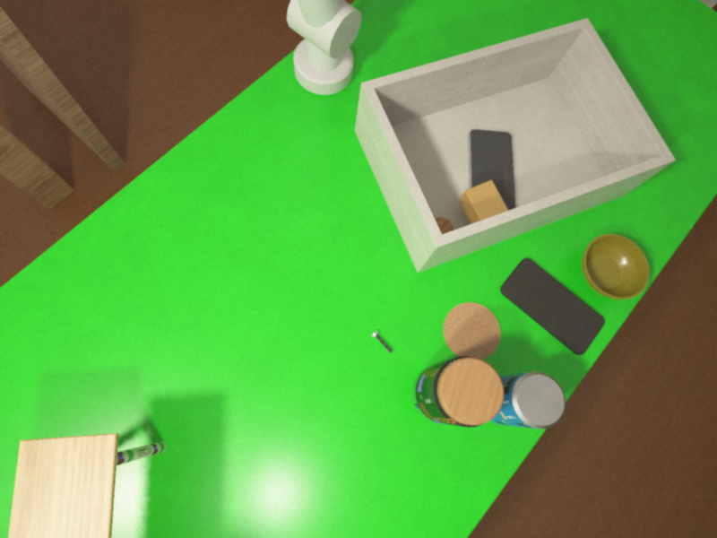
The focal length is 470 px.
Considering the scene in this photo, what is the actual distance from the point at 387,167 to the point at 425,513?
0.476 meters

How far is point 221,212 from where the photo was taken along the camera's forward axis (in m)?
0.716

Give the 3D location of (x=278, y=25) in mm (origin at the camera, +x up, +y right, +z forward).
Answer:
(987, -325, 1902)

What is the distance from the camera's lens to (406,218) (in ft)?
2.218

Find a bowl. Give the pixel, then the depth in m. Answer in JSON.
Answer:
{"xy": [615, 267], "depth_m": 0.741}

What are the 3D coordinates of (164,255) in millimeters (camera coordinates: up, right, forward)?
(19, -285, 689)

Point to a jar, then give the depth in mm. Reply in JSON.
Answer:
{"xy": [459, 392], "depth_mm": 520}

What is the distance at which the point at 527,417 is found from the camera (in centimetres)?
54.8

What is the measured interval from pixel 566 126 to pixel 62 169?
1.643 metres

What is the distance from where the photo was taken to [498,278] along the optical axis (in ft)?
2.374

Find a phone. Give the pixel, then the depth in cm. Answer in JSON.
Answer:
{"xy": [492, 162], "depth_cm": 76.7}

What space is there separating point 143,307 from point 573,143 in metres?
0.735

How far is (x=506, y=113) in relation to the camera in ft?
2.643

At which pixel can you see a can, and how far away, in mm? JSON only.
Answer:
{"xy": [531, 401], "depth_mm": 554}

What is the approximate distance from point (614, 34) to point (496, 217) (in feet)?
1.774

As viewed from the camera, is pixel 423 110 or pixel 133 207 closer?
pixel 133 207

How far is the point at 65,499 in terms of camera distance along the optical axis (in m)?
0.442

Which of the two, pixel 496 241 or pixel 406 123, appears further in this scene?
pixel 406 123

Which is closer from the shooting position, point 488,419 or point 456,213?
point 488,419

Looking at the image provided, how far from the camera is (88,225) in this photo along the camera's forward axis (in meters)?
0.693

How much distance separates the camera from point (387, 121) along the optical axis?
64.6cm
